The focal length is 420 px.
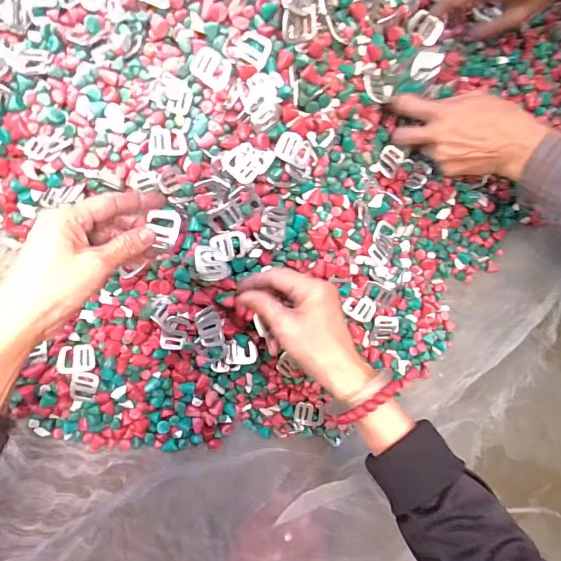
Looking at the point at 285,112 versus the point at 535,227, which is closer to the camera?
the point at 285,112

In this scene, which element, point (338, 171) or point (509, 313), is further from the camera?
point (509, 313)

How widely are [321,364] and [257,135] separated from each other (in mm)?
213

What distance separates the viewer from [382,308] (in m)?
0.46

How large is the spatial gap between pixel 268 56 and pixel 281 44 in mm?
17

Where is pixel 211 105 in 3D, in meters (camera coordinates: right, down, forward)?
(-0.064, -0.161, 0.385)

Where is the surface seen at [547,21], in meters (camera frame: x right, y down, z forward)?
(0.314, -0.306, 0.495)

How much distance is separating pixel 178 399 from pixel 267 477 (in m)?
0.12

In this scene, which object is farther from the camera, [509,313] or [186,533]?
[509,313]

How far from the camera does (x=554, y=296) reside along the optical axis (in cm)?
49.7

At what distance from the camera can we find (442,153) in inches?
16.06

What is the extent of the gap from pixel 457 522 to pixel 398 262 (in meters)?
0.25

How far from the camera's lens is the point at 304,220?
41.9 centimetres

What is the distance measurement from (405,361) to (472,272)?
0.443 feet

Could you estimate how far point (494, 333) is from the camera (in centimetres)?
49.8

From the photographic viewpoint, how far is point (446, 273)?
1.624 feet

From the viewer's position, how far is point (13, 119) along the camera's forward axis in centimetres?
37.8

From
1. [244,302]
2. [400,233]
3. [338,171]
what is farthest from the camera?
[400,233]

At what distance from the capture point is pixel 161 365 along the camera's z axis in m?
0.43

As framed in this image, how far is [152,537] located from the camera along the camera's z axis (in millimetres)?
418

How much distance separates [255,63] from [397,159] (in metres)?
0.19

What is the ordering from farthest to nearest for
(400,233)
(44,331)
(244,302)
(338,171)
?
(400,233), (338,171), (244,302), (44,331)

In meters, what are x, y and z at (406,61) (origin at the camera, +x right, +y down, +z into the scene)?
(0.138, -0.239, 0.457)
